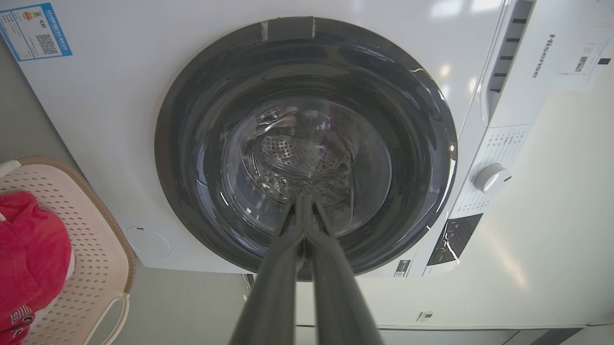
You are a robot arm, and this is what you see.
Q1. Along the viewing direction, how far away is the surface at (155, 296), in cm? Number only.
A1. 59

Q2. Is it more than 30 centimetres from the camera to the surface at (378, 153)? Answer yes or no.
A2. yes

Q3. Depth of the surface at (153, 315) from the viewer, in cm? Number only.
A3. 58

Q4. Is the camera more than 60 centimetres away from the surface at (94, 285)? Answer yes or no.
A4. no

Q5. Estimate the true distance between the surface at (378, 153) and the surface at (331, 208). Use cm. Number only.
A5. 15

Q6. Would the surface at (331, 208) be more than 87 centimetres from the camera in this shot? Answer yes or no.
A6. no

